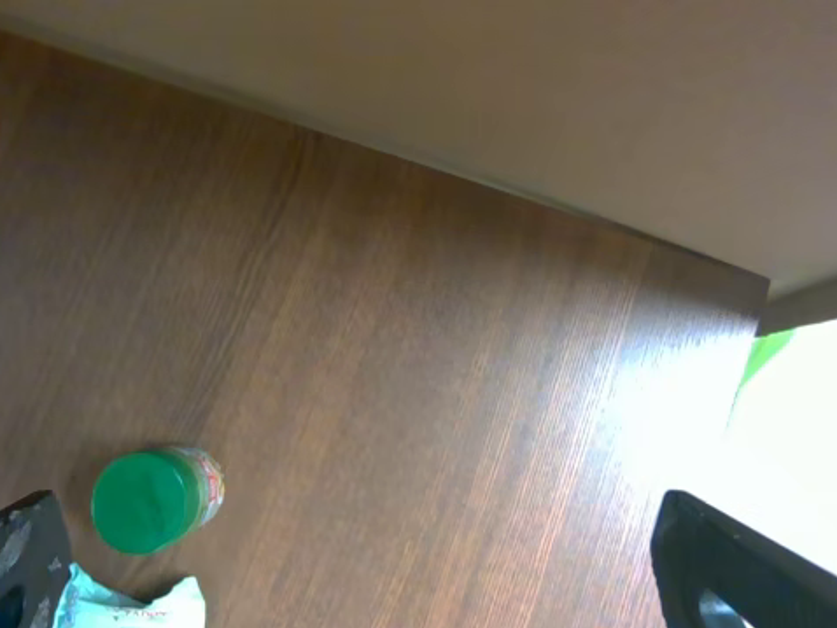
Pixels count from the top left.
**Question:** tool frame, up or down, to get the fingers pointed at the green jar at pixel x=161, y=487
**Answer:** down

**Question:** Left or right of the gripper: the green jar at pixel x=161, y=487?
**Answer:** left

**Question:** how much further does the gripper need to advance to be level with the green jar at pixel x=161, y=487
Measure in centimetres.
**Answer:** 21.9

